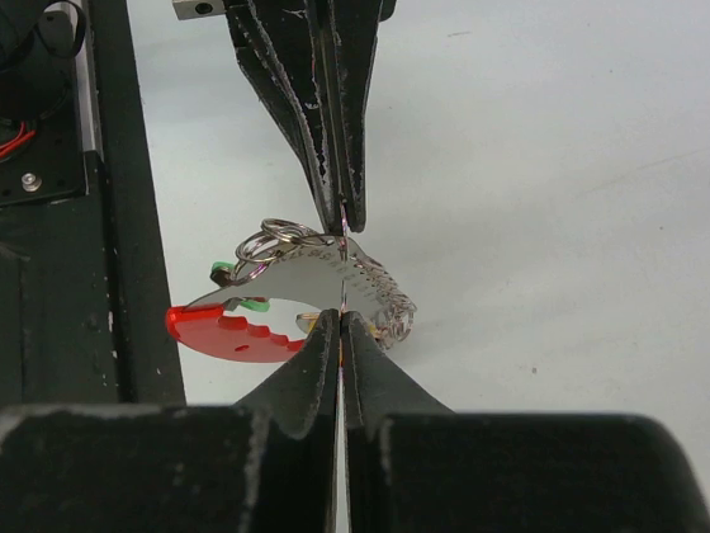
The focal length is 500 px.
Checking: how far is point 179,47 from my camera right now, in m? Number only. 0.459
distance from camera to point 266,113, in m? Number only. 0.436
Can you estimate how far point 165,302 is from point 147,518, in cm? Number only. 35.8
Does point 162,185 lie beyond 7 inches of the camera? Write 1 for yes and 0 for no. 1
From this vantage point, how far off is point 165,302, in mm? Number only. 365
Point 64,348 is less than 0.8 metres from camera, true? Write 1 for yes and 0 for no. 1
